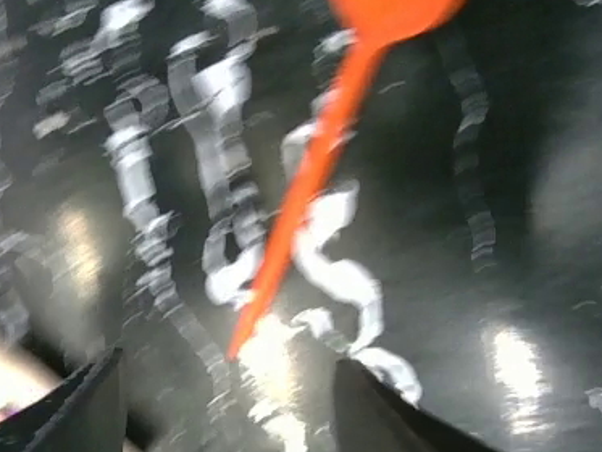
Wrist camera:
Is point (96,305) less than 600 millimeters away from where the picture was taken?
Yes.
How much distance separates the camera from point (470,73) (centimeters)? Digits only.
22.0
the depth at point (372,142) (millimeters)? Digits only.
232
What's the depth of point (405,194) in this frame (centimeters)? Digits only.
23.3
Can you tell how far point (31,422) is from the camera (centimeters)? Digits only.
9.5
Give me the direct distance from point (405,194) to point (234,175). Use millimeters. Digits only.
65
